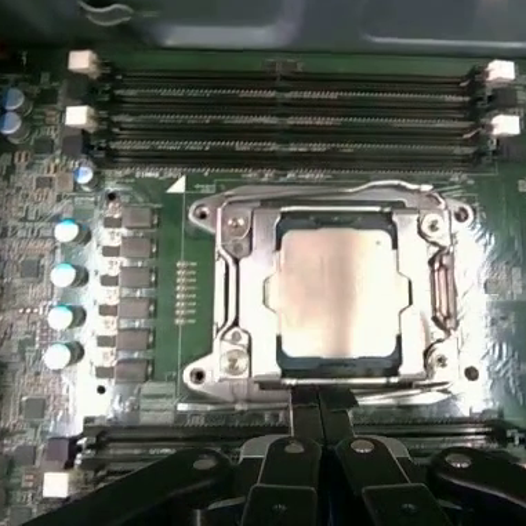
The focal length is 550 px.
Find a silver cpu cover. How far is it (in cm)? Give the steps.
Location: (334, 291)
Opposite edges: (216, 291), (454, 291)
Size in the image = 454 - 216 = 238 px
Physical size ≈ 8.3 cm
Distance = focal length × physical size / size in the image = 550 × 8.3 / 238 = 19.2 cm
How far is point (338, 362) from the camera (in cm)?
18.5
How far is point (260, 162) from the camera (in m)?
0.199
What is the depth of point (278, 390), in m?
0.182
